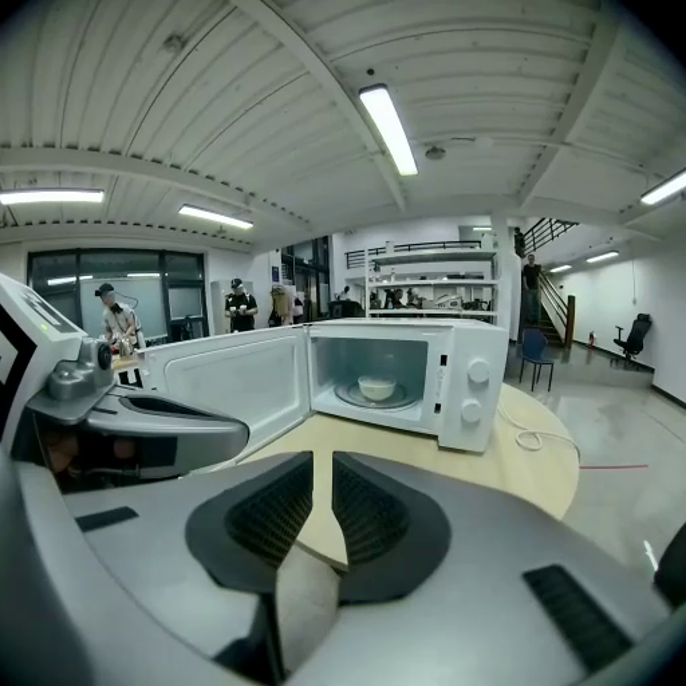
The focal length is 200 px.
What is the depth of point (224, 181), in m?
2.048
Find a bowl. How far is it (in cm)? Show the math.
Pixel: (375, 390)
Opposite edges: (359, 387), (393, 393)
Apparent size = √((393 - 359)² + (393 - 387)²) = 35 px
Real size ≈ 9.0 cm
Depth = focal length × real size / apparent size = 200 × 9.0 / 35 = 51.4 cm
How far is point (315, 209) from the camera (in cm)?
317.1
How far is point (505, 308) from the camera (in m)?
2.361
